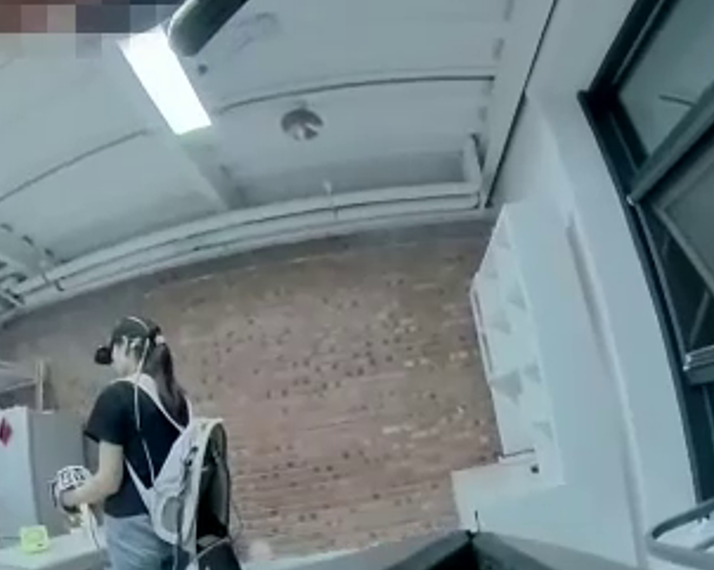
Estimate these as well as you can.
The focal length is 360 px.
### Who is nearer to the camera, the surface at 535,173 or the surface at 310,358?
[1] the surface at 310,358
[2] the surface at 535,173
2

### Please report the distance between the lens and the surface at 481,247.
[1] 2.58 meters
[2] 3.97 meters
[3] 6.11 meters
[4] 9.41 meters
1

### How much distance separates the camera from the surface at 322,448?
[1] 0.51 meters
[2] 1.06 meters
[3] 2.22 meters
3

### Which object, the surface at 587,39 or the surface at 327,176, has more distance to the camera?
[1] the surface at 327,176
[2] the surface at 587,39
1

